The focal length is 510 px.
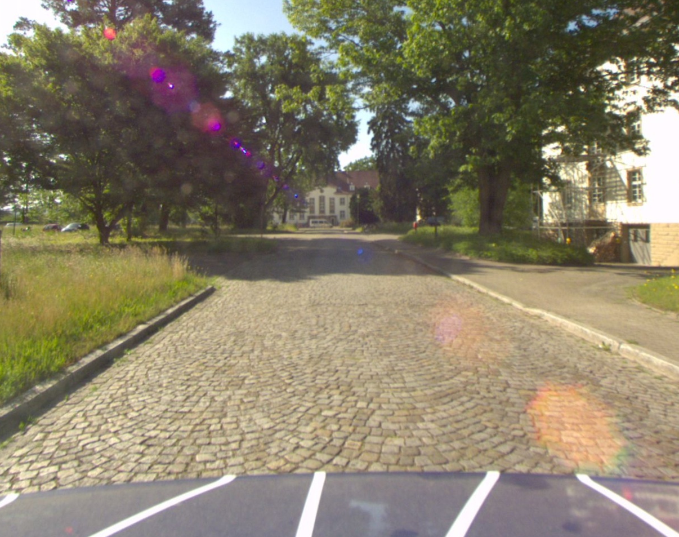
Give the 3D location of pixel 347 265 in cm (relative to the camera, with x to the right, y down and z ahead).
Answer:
(24, -14, 1754)

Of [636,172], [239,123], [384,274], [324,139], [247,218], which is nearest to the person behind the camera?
[384,274]

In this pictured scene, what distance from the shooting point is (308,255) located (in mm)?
22815

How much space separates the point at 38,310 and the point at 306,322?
3773mm

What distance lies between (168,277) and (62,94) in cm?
1697

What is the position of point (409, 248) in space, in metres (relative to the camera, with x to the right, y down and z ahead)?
(3.48, -1.07, 26.04)

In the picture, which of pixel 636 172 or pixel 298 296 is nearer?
pixel 298 296

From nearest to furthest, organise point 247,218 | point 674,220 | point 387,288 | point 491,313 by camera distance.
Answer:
point 491,313 < point 387,288 < point 674,220 < point 247,218

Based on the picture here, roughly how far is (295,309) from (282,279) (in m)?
4.81

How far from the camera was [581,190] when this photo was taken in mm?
36488

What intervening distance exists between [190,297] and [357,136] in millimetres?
64984

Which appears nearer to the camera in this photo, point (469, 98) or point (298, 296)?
point (298, 296)

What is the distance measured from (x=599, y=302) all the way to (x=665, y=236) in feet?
72.0

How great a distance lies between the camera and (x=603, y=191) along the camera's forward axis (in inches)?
1346

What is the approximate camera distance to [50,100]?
19.7 m

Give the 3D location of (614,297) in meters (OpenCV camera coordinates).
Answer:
(5.57, 0.55, 10.76)

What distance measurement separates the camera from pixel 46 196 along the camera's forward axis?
1072 inches

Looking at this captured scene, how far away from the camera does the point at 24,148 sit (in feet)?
81.3

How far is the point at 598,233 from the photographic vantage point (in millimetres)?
35578

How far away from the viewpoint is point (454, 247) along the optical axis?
20959 mm

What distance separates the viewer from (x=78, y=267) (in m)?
9.88

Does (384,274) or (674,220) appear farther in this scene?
(674,220)

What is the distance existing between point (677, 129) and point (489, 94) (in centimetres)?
1471
